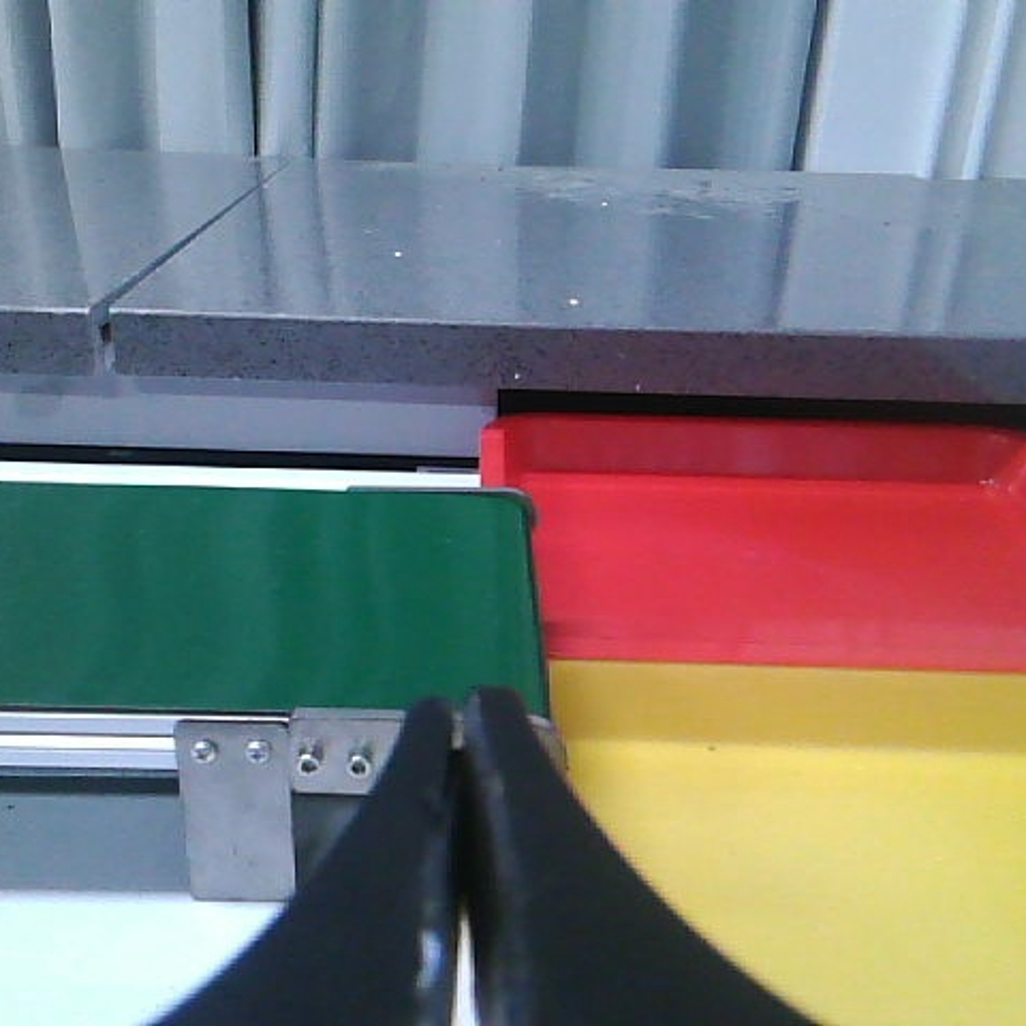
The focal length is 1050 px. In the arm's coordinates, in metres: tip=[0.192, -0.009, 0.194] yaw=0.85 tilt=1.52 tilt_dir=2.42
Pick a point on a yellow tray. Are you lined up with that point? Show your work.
Yellow tray: pixel (849, 856)
Where the gripper would land, going straight down: below the image
Gap right in the image ≈ 0.123 m
Gap up in the image ≈ 0.181 m
Image right, in the arm's axes = (cos(yaw), sin(yaw)) = (cos(0.85), sin(0.85)) = (0.660, 0.751)
Image up, in the arm's axes = (-sin(yaw), cos(yaw)) = (-0.751, 0.660)
Move = gap right × image right + gap up × image up = 0.123 × (0.660, 0.751) + 0.181 × (-0.751, 0.660) = (-0.055, 0.212) m
New position = tip + move = (0.192, -0.009) + (-0.055, 0.212) = (0.137, 0.203) m
Length of the move = √((-0.055)² + 0.212²) = 0.219 m
Lined up (within 0.02 m)? 0.219 ≥ 0.02, so no
